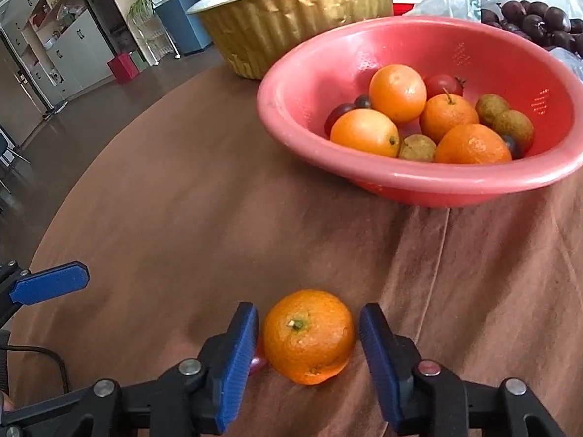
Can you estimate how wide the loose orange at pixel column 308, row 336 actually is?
3.7 cm
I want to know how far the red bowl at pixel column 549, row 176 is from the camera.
8.0 cm
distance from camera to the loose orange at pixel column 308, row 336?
10.4 cm
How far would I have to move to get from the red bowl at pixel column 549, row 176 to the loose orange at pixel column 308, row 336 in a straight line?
10.5 cm
